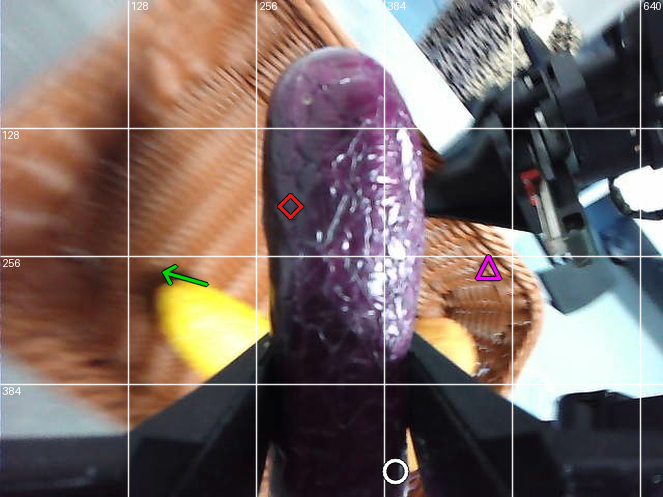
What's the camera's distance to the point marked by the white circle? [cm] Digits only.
10.9
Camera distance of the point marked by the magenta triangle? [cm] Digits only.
31.1
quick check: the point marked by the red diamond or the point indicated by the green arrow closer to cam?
point marked by the red diamond
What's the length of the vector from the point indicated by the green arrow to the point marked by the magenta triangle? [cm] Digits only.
20.2
